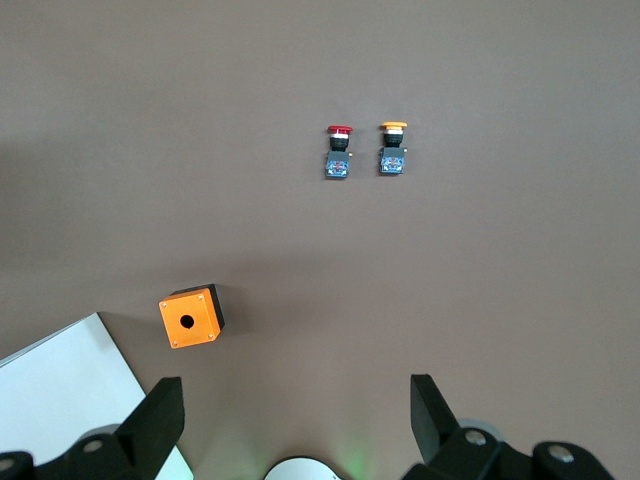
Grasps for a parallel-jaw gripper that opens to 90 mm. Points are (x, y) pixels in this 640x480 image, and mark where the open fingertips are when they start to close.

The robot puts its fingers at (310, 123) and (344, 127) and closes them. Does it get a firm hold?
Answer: No

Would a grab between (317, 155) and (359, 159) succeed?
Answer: Yes

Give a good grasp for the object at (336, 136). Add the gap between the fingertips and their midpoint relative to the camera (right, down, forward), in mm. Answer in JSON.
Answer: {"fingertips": [[321, 150], [355, 153]], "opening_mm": 54, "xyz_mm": [26, -140, 608]}

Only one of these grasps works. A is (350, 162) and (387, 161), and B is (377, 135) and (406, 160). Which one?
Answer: B

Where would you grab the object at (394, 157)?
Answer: [[374, 147], [408, 149]]

